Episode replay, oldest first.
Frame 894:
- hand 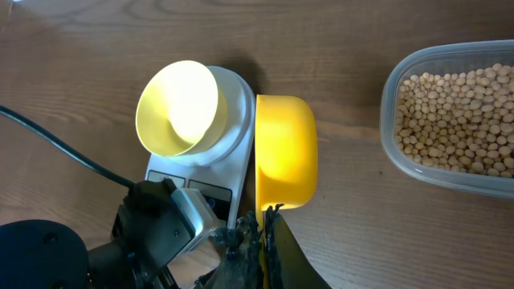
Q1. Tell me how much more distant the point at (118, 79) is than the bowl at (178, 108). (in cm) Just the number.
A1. 13.8

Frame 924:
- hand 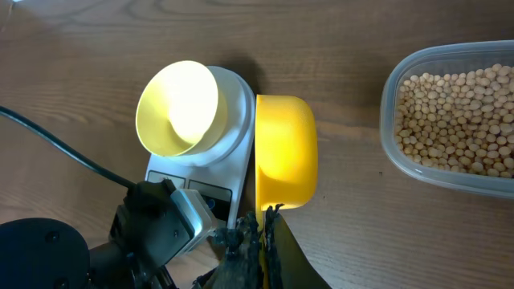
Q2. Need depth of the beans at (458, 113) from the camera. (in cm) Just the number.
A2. 22.7

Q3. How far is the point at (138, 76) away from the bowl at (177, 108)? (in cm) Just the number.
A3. 17.7

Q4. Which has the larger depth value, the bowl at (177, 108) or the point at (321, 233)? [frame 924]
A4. bowl at (177, 108)

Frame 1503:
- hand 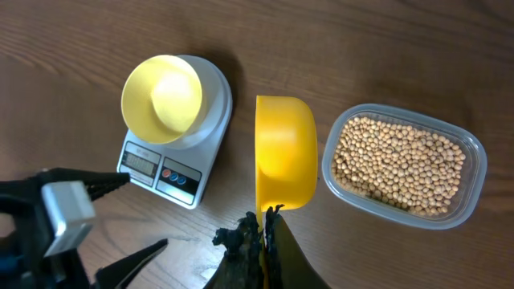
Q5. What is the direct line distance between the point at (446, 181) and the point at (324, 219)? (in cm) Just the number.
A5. 15.4

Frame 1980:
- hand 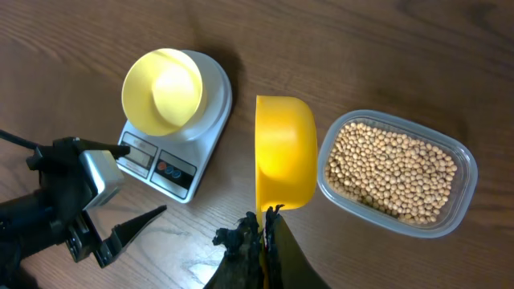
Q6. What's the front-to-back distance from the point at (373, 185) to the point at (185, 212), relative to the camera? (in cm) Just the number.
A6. 9.7

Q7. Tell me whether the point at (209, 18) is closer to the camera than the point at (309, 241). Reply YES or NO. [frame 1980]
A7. NO

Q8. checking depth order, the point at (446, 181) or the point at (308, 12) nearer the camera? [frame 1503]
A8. point at (446, 181)

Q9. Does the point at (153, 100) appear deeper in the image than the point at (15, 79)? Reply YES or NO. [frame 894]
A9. NO

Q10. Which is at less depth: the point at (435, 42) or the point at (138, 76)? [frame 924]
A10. point at (435, 42)

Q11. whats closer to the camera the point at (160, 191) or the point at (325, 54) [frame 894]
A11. point at (160, 191)

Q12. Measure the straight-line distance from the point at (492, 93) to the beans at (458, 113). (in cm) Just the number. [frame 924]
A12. 2.8

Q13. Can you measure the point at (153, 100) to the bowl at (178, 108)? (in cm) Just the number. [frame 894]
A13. 3.4

